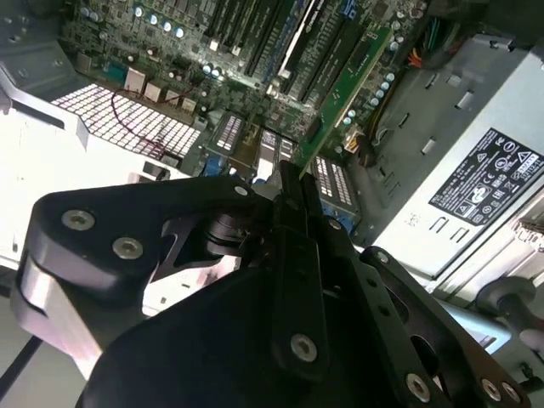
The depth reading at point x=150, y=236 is 8 centimeters.
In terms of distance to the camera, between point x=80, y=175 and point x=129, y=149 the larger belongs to point x=80, y=175.
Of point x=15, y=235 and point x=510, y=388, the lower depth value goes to point x=510, y=388.
